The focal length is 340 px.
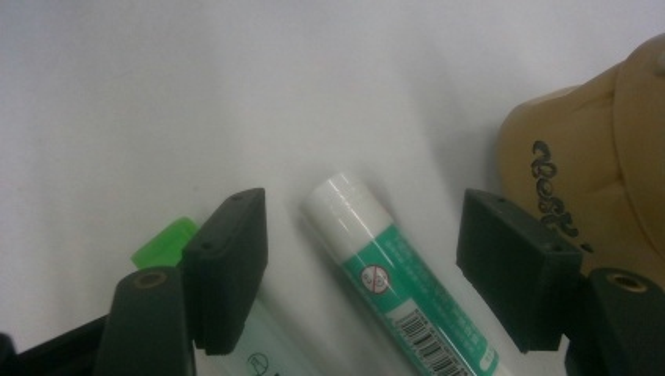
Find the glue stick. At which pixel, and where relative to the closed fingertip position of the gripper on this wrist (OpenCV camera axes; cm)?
[391,278], offset (1.1, 2.3, 0.0)

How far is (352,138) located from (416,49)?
5.6cm

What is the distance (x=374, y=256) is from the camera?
113mm

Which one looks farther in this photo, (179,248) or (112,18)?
(112,18)

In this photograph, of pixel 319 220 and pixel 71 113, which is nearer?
pixel 319 220

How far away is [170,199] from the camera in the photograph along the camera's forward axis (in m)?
0.137

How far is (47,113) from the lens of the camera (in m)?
0.141

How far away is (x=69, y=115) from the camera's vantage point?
0.142 meters

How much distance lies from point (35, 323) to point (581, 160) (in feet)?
0.632

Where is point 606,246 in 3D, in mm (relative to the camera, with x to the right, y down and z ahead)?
(81, 17, 100)

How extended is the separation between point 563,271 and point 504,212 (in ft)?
0.065

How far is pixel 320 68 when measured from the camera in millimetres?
156

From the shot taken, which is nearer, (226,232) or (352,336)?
(226,232)

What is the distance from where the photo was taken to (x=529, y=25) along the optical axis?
17.1 centimetres

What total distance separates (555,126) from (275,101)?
108mm

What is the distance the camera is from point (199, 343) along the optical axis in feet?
0.224

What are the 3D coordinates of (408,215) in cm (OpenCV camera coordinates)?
(3.2, 1.2, 14.3)

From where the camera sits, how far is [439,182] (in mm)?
148
